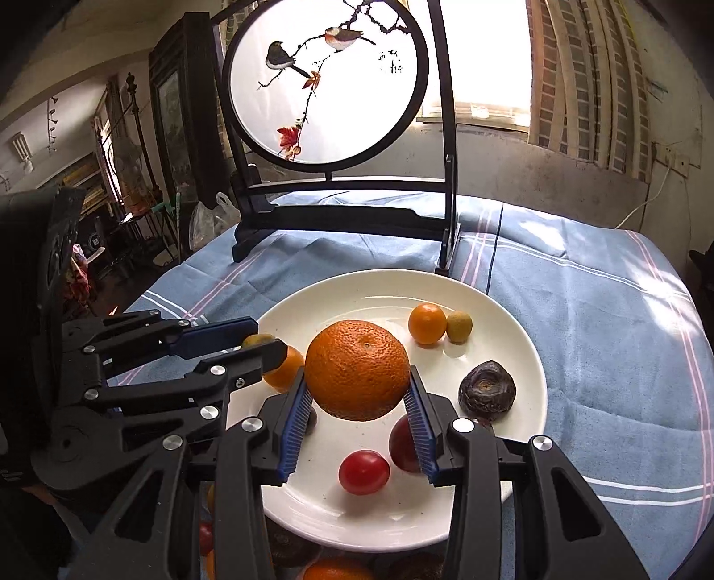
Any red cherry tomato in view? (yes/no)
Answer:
Yes.
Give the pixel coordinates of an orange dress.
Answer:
Not in the image.
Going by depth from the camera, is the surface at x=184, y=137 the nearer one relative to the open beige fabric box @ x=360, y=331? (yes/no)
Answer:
Not visible.
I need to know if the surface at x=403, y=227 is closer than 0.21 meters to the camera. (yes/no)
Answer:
No.
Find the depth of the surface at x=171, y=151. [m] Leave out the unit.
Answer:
1.221
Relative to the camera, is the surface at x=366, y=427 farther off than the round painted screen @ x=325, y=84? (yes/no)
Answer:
No.
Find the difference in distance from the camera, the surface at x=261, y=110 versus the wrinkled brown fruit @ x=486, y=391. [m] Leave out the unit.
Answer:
0.135
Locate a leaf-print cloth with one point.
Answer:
No leaf-print cloth visible.
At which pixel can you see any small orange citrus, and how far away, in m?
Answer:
x=426, y=323, 0.227 meters
